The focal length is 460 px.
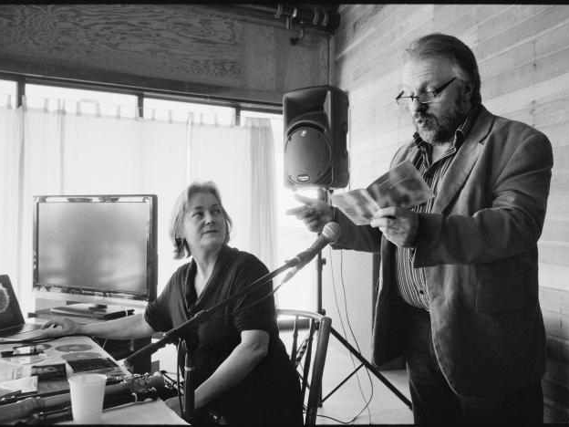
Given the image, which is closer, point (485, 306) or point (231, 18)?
point (485, 306)

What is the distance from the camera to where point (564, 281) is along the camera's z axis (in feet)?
6.88

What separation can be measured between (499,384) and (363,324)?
7.42 ft

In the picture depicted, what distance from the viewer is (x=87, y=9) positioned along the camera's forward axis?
352 centimetres

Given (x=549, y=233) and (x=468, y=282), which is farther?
(x=549, y=233)

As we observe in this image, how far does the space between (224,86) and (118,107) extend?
0.91m

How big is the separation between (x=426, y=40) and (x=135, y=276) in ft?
4.67

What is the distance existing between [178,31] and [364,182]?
6.53 ft

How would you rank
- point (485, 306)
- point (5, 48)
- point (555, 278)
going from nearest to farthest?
point (485, 306) → point (555, 278) → point (5, 48)

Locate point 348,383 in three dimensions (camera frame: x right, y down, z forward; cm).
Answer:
(43, 113, 306)

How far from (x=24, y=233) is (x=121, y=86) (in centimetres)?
137

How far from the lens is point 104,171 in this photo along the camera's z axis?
146 inches

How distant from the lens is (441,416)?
54.8 inches

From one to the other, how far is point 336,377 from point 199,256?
1940 mm

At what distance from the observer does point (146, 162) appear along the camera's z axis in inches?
152

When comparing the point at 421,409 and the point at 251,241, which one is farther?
the point at 251,241

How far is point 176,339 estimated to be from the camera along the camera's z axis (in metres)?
0.96

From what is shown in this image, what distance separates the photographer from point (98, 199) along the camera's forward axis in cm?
204

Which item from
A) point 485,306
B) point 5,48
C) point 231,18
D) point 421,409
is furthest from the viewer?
point 231,18

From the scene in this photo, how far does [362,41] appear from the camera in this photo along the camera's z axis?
388 cm

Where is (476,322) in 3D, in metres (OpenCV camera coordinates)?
(0.50, 0.29, 1.22)

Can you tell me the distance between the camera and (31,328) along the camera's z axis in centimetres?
179

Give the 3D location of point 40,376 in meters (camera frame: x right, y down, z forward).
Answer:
(-0.64, 0.42, 1.19)
